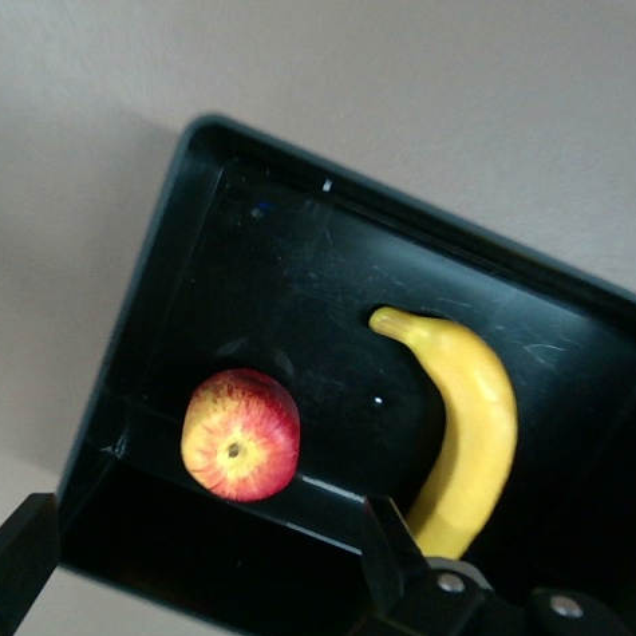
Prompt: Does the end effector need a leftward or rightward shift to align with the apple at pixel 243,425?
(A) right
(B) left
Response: A

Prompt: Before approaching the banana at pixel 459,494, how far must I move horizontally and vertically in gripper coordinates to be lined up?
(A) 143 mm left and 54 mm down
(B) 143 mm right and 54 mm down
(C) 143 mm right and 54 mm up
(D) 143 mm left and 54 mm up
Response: B

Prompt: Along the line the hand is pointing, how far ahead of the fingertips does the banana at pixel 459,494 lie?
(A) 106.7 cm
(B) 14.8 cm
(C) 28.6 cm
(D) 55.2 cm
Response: B

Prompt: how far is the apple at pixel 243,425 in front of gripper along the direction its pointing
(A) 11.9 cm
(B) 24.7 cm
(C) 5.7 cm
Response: A

